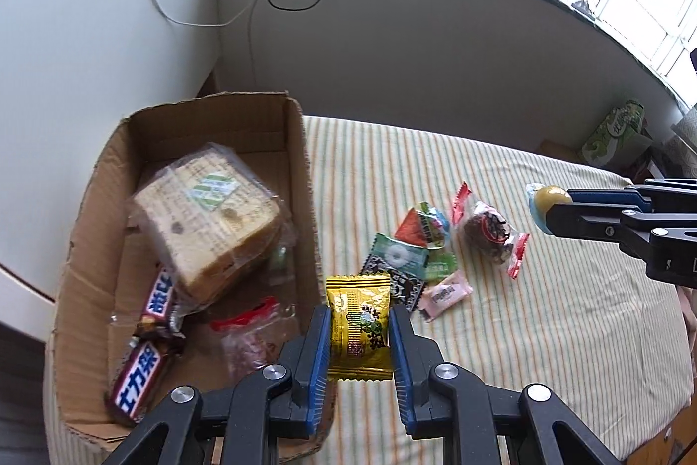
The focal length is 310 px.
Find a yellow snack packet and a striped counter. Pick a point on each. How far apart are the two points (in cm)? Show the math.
Yellow snack packet: at (359, 327), depth ~ 10.8 cm
Striped counter: at (539, 351), depth ~ 22.3 cm
Gap across the image ~ 17.3 cm
Depth gap = 22.3 - 10.8 = 11.5 cm
Distance = sqrt(gap across the image**2 + depth gap**2) = sqrt(17.3**2 + 11.5**2) = 20.8 cm
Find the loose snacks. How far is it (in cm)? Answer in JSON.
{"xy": [427, 247], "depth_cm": 24.2}
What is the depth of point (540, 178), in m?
0.337
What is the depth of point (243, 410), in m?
0.061
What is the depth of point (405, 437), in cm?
17.4
